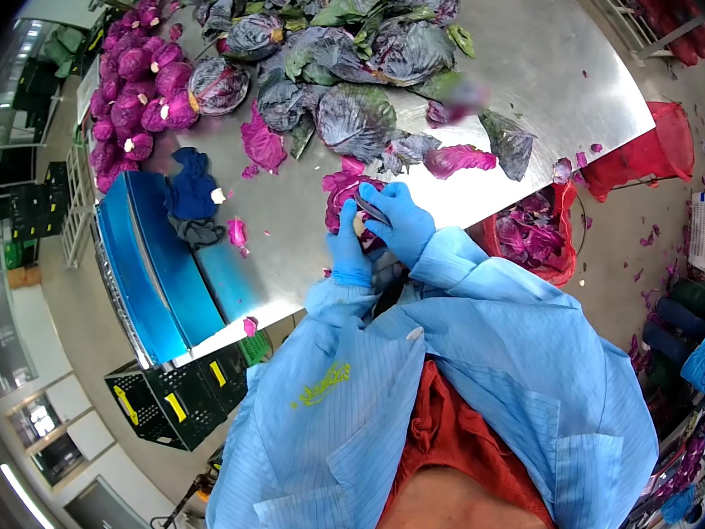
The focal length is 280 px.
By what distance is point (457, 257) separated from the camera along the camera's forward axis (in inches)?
14.49

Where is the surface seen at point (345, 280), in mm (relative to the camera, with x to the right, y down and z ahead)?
(-10, 23, 395)

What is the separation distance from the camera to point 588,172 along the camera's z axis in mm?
852

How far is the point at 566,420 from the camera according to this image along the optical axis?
0.447ft

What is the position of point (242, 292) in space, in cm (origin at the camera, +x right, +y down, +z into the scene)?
(-27.6, 6.9, 65.8)

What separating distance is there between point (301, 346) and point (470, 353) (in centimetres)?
17.9

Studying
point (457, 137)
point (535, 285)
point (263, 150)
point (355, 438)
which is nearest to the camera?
point (355, 438)

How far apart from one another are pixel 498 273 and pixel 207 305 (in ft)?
2.12

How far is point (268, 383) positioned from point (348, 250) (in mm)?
225

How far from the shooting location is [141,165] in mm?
674

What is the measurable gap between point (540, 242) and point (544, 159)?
30.4cm

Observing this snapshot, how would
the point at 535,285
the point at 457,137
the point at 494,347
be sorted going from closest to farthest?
the point at 494,347
the point at 535,285
the point at 457,137

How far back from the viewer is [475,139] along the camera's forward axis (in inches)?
18.44

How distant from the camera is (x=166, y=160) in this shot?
653 millimetres

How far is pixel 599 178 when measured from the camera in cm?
78.6

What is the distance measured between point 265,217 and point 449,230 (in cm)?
40.0

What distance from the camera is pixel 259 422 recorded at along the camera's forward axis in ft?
0.68

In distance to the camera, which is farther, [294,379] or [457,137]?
[457,137]

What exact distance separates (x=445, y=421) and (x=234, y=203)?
24.60 inches

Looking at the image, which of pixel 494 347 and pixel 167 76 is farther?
pixel 167 76

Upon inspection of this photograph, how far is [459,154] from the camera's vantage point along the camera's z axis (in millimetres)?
476

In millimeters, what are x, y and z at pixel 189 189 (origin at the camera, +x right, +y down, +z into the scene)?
(-415, -191, 602)
